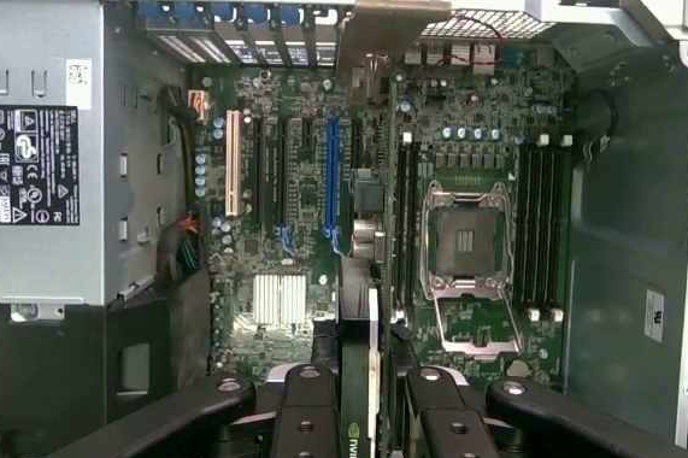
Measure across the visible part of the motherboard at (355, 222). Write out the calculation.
Actual size ≈ 31.1 cm
Edge pixels: (202, 229), (568, 214)
Size in pixels = √((568 - 202)² + (229 - 214)²) = 366 px
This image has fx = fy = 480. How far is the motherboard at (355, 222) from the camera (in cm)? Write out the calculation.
Distance = focal length × actual size / size in pixels = 480 × 31.1 / 366 = 40.8 cm
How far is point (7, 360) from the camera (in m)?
0.26
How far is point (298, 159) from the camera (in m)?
0.40
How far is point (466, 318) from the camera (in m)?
0.41
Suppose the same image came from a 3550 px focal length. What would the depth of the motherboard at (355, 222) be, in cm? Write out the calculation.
Distance = focal length × actual size / size in pixels = 3550 × 31.1 / 366 = 301.7 cm
